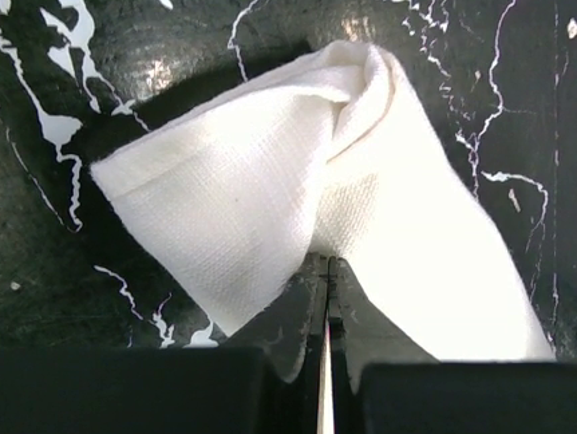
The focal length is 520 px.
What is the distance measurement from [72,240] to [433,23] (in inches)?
4.60

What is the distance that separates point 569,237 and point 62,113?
191 mm

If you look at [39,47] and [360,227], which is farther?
[360,227]

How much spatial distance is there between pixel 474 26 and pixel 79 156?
0.398 feet

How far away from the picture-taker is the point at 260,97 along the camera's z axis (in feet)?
0.410

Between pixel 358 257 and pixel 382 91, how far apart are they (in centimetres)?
4.9

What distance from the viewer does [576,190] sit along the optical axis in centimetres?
20.1

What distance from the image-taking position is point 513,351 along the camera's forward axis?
0.199 metres

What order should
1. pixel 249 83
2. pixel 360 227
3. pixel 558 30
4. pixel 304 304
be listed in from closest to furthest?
pixel 304 304 < pixel 249 83 < pixel 360 227 < pixel 558 30

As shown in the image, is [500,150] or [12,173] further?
[500,150]

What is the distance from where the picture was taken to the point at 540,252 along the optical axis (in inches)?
7.97

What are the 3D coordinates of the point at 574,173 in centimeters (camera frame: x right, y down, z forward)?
(11.4, -1.7, 19.7)

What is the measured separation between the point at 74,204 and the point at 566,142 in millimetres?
171

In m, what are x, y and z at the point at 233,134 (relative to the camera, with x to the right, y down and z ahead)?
(-0.013, -0.020, 0.127)

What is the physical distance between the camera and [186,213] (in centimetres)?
13.1

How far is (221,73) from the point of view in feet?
0.436

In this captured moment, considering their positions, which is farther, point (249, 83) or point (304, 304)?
point (249, 83)

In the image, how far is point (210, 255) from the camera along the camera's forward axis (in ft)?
0.445

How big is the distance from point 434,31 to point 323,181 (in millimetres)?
61

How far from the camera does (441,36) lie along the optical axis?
15.5cm

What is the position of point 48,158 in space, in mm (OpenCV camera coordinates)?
(-54, -13, 124)

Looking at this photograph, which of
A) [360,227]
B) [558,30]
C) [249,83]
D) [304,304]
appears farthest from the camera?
[558,30]

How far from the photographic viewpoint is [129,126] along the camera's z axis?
0.129 metres
